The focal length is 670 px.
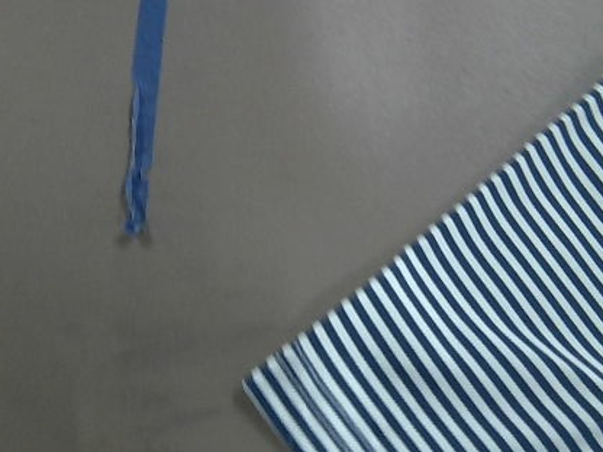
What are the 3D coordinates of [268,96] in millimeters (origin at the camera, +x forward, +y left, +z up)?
(242, 12, 46)

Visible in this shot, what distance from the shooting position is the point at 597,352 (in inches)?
9.06

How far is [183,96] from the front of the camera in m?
0.237

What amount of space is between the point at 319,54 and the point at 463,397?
5.18 inches

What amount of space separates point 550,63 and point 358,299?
122mm

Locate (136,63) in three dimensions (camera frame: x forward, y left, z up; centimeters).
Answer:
(23.8, 5.7, 5.7)

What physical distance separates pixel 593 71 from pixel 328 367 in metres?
0.156

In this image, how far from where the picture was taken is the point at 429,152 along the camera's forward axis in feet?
0.800

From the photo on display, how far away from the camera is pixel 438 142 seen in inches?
9.67

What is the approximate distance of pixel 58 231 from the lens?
219 millimetres

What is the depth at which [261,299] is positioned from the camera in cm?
22.2

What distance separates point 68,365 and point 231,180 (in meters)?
0.079

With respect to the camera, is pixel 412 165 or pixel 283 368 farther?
pixel 412 165

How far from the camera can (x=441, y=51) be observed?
25.6cm

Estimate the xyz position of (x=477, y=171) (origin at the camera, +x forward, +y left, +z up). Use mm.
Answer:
(245, -64, 20)

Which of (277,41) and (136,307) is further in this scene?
(277,41)

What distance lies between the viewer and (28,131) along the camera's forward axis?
0.227 m

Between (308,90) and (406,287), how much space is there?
0.259 ft

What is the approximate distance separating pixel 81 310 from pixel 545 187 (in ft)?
0.548

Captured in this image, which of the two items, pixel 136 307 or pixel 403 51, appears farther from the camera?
pixel 403 51

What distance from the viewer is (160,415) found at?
0.208 m
